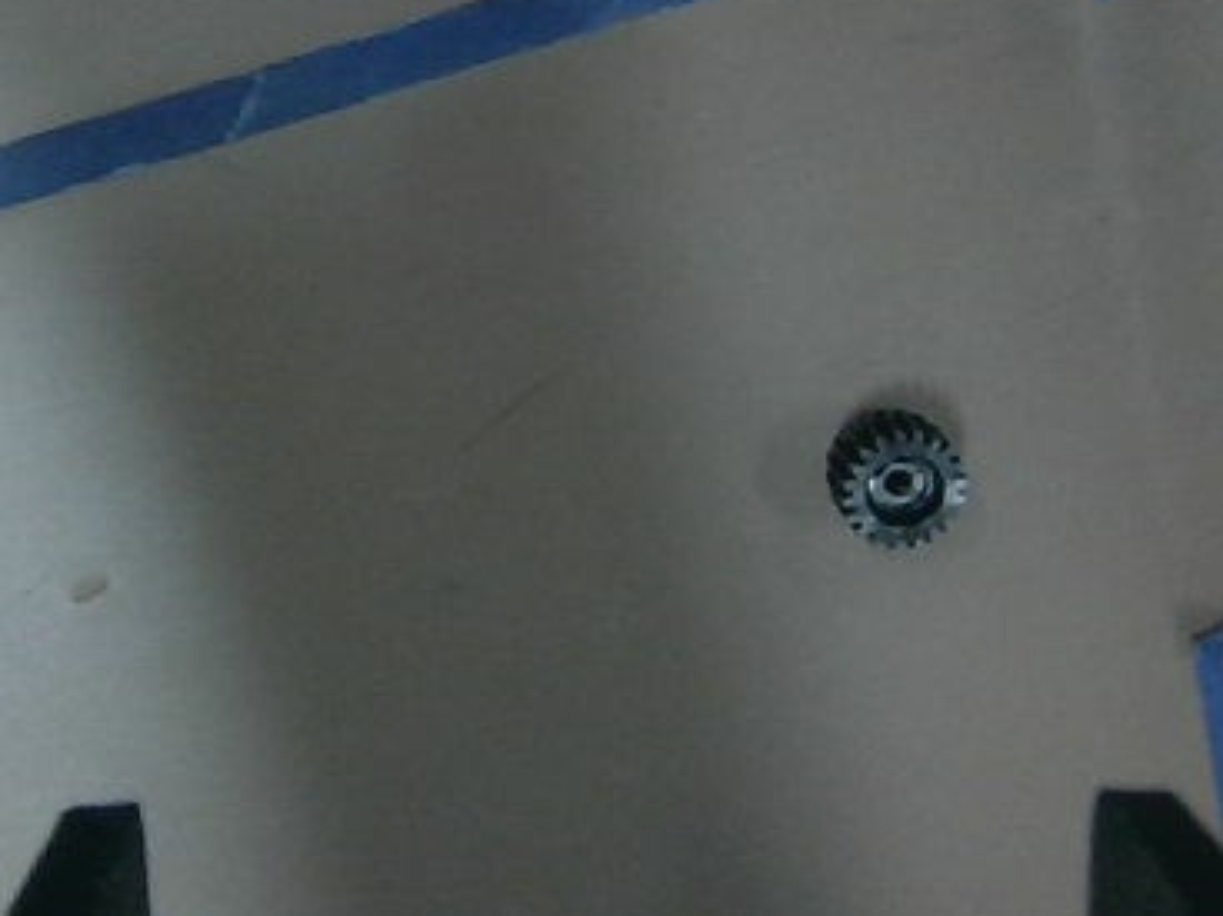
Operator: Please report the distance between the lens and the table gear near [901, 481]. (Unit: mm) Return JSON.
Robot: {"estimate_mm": 253}
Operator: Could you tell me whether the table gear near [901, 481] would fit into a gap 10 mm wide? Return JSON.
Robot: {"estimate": false}
